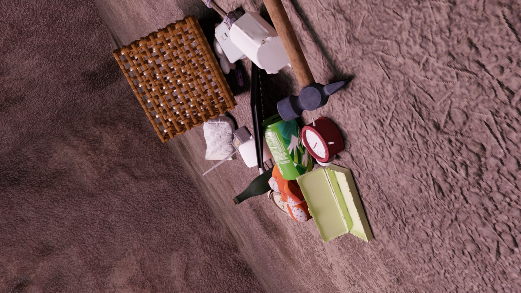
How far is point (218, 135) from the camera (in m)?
1.25
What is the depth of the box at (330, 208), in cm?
83.5
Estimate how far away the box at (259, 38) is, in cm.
71.6
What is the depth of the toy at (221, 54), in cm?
95.5
